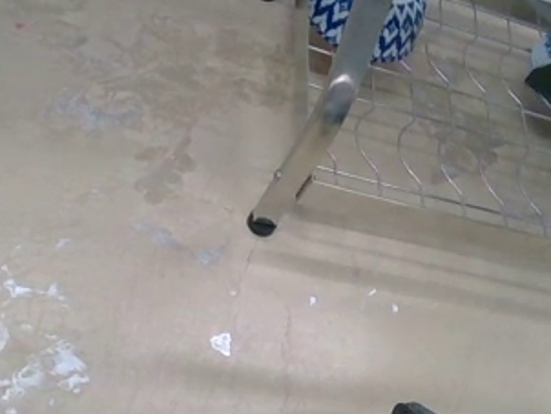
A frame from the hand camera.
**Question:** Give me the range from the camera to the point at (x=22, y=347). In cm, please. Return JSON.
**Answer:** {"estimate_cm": 44.7}

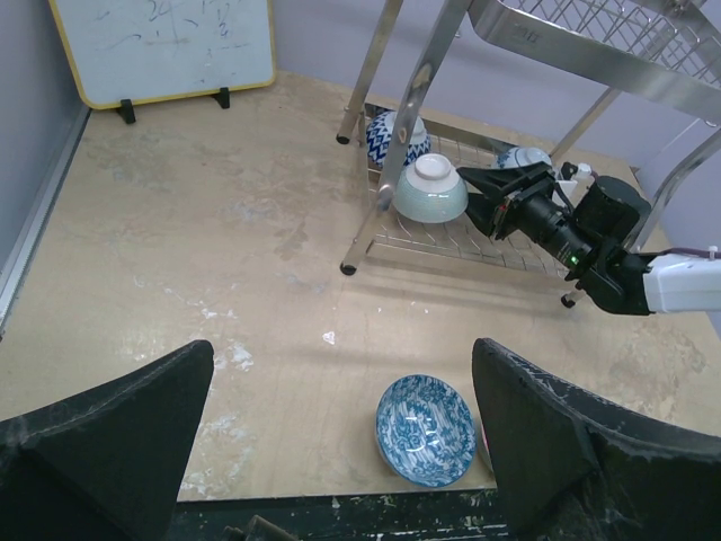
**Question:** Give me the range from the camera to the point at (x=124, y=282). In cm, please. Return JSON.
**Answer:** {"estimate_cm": 50.0}

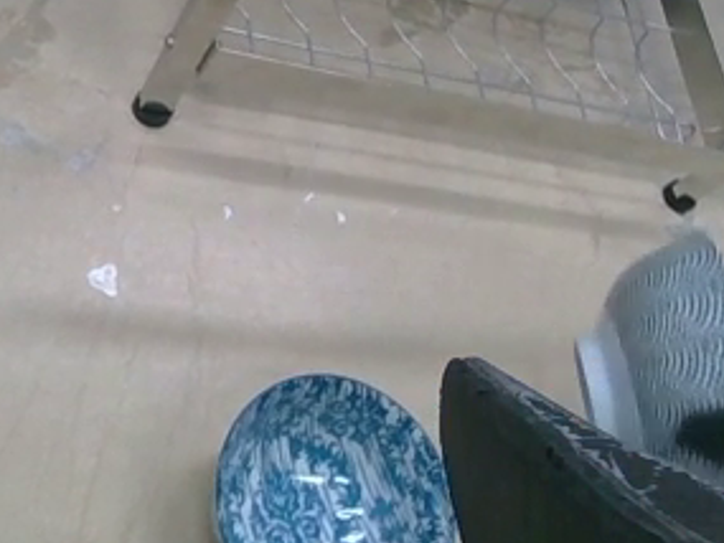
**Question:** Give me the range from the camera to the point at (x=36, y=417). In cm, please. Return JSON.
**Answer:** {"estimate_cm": 45.3}

